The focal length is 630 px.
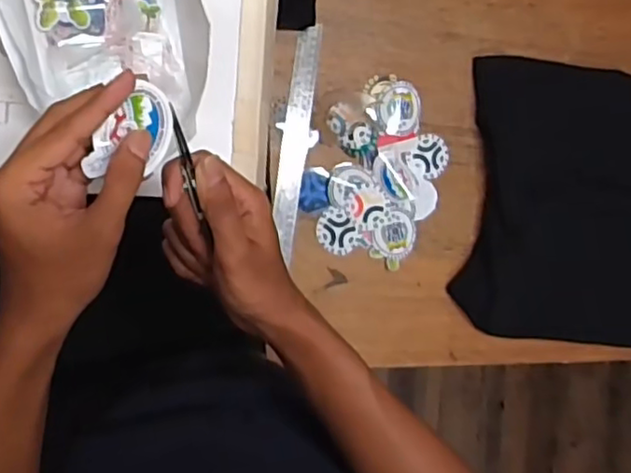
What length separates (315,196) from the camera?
0.752 meters

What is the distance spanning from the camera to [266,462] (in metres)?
0.430

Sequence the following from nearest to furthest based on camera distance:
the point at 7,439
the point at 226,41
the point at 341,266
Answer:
the point at 7,439 → the point at 226,41 → the point at 341,266

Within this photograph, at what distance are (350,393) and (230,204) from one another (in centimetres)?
16.1

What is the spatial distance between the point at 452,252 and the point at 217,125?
38.4cm

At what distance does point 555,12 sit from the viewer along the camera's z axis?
81.0cm

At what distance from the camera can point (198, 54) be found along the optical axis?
1.732 feet

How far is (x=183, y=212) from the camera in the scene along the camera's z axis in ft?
1.335

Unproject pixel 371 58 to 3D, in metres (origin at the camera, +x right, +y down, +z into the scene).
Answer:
(0.066, -0.217, 0.760)

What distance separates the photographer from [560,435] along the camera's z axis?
181.6cm

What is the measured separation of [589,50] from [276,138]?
1.405 ft

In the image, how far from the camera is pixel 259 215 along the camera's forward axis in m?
0.417

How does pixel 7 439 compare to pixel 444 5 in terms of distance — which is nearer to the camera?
pixel 7 439

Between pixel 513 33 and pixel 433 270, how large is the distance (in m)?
0.315

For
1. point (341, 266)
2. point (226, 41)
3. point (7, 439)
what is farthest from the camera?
point (341, 266)

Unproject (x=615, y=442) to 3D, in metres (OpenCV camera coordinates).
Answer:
(0.857, 0.588, 1.922)

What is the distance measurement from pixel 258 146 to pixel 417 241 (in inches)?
11.96

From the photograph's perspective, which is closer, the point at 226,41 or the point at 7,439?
the point at 7,439

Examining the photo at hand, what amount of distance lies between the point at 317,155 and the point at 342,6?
0.177 m

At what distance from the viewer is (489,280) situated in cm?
80.7

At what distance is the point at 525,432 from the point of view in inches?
69.91

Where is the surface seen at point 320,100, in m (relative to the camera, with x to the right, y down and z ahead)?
(0.005, -0.164, 0.748)
